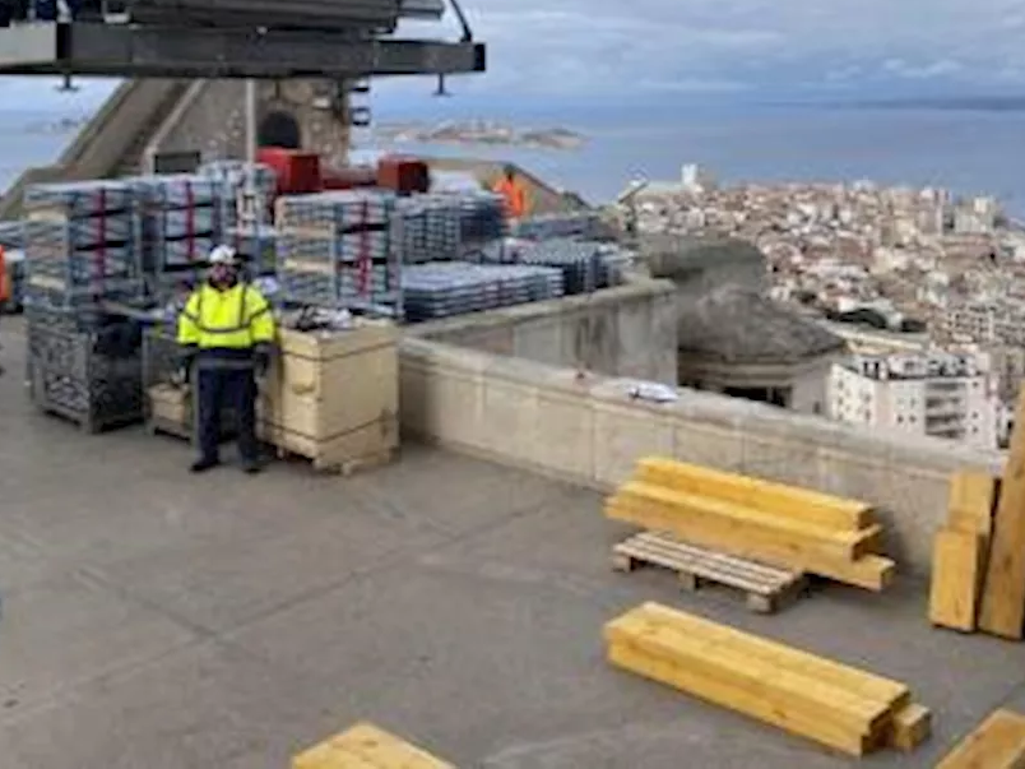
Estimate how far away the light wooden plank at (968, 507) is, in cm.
768.4
